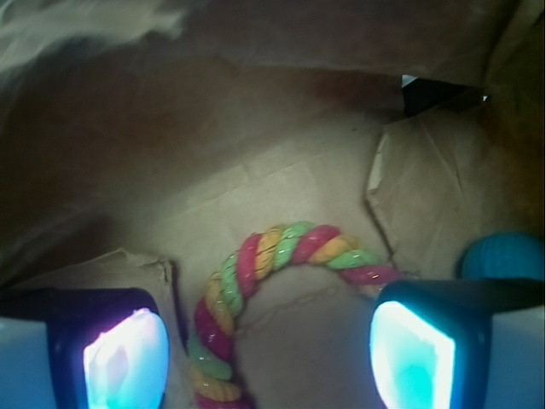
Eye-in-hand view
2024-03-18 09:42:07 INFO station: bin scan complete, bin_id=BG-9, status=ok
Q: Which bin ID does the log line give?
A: BG-9
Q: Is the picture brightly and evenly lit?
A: No, it's rather dim overall, with bright glowing patches near the bottom.
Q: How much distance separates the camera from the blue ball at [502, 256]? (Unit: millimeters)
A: 109
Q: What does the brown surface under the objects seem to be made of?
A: Brown paper or cardboard
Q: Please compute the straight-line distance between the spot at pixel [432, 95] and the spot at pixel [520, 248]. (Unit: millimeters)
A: 80
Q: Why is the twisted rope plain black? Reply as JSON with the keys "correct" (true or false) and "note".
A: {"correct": false, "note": "The twisted rope isn't black; it has pink-red, green and yellow-orange strands."}
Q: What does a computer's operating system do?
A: It manages the hardware and lets other programs run on the computer.
